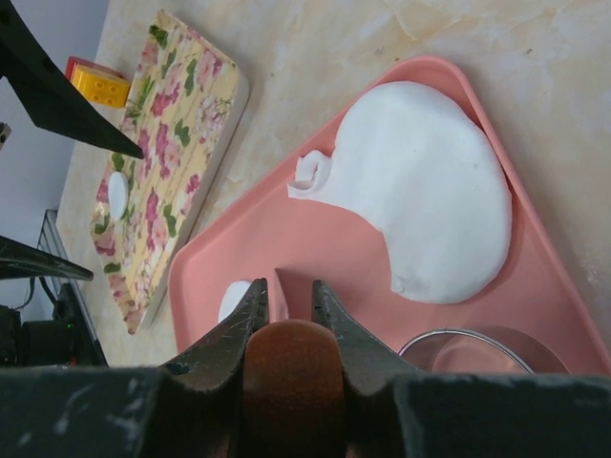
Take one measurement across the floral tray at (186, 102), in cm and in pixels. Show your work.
Real size ≈ 29.9 cm
Edge pixels: (120, 310), (205, 40)
Size in the image = √((205 − 120)² + (310 − 40)²) = 283 px
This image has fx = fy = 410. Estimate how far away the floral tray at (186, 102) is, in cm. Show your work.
Depth = focal length × real size / size in the image = 410 × 29.9 / 283 = 43.3 cm
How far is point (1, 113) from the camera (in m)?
0.655
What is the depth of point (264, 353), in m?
0.085
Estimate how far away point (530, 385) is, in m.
0.037
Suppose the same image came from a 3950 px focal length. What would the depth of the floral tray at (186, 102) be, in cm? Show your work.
Depth = focal length × real size / size in the image = 3950 × 29.9 / 283 = 417.3 cm
